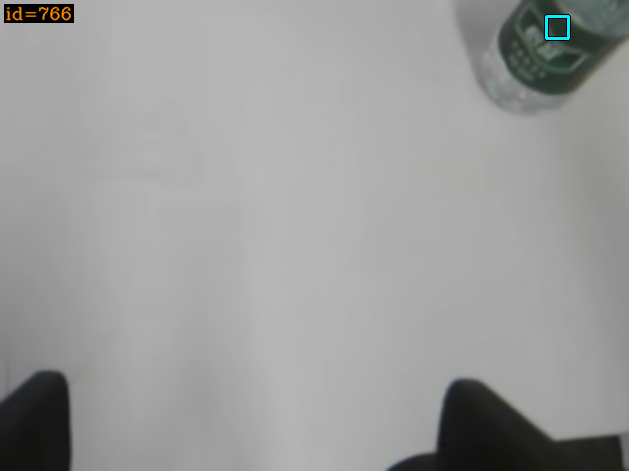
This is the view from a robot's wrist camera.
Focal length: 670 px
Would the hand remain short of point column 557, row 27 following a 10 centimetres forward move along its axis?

yes

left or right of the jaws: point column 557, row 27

right

